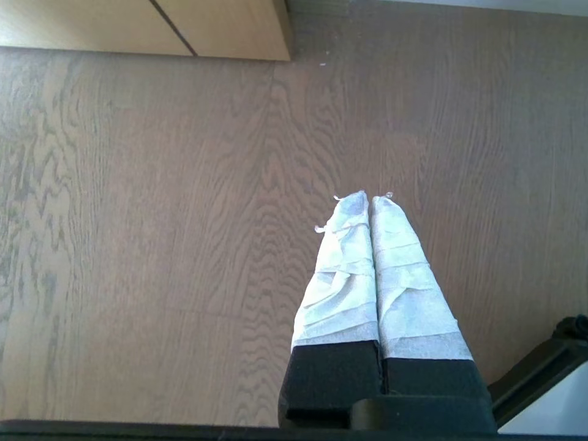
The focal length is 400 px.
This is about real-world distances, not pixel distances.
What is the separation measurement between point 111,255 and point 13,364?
24.8cm

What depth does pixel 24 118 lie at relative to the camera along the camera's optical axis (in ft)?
2.465

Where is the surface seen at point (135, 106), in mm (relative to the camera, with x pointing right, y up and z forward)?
(-277, 201, 729)

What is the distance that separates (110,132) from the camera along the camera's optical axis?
73.0 cm

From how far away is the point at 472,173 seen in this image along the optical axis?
651mm

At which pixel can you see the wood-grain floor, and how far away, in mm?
(117, 215), 717 mm

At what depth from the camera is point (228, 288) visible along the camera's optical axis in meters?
0.683

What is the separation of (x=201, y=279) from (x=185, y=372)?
157 mm

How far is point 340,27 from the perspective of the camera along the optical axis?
69.8 centimetres

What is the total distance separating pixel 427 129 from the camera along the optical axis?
2.184ft

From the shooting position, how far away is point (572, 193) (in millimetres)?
627

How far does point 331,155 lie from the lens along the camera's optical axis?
68.2 centimetres

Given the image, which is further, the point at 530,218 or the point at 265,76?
the point at 265,76

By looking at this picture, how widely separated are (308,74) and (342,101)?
3.00 inches

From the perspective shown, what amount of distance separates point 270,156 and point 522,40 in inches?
18.76

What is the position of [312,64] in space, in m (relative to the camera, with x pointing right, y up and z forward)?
(0.033, 0.272, 0.699)

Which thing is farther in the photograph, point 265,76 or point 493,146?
point 265,76
